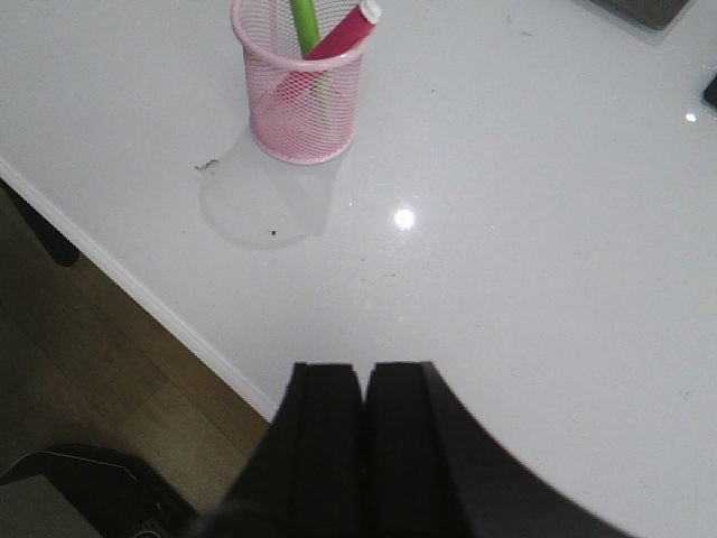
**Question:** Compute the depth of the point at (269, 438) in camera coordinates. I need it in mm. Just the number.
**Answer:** 90

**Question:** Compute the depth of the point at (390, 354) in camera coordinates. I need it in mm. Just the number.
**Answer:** 351

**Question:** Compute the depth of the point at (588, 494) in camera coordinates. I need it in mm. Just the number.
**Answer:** 322

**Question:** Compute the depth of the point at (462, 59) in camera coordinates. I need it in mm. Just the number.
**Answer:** 479

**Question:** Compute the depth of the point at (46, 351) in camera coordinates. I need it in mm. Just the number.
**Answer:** 1140

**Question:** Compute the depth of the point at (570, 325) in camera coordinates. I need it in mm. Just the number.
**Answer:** 370

